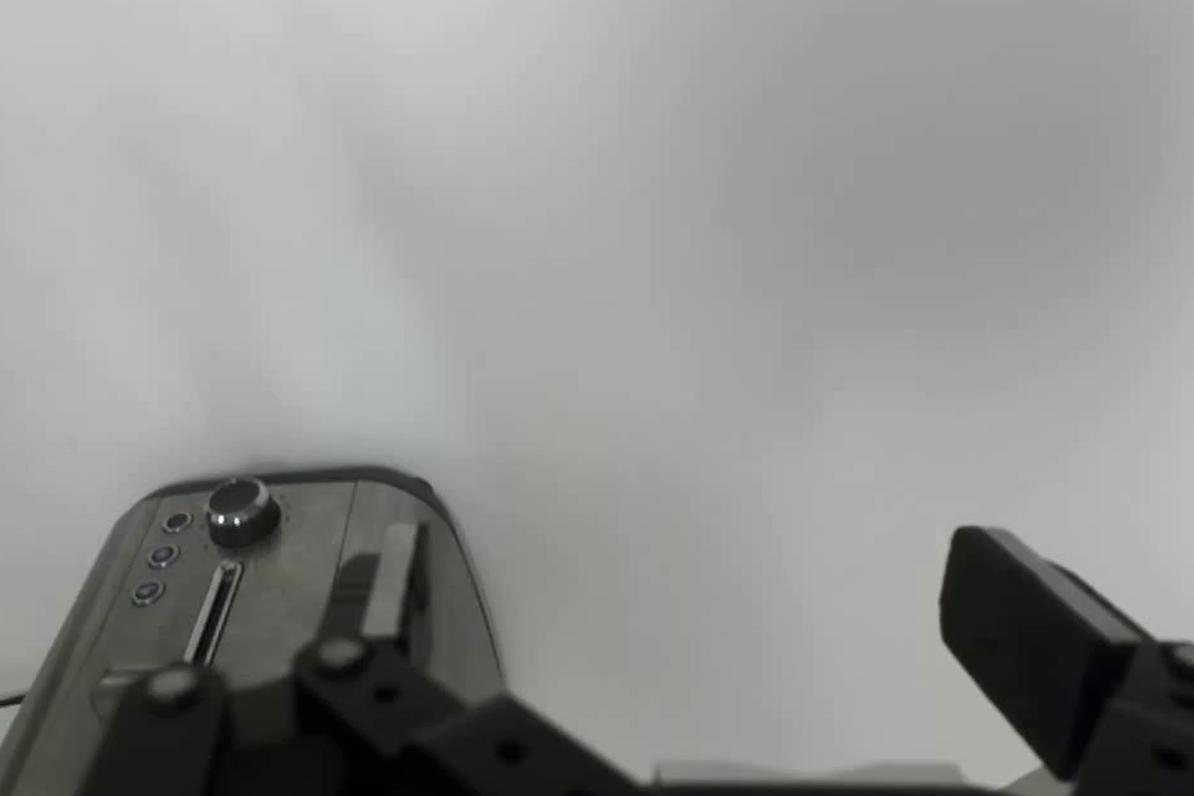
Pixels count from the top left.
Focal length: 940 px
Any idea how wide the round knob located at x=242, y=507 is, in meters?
0.025 m.
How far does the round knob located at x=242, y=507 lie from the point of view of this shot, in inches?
13.3 in.
